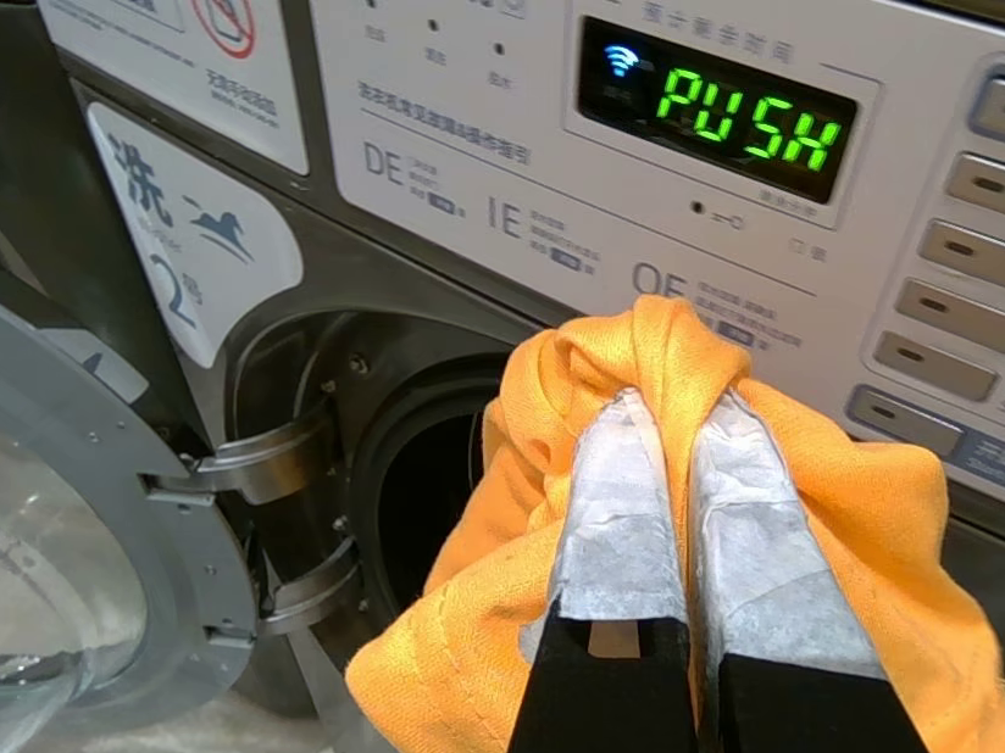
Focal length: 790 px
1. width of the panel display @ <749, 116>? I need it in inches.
~0.9 in
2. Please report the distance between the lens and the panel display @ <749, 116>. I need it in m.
~0.179 m
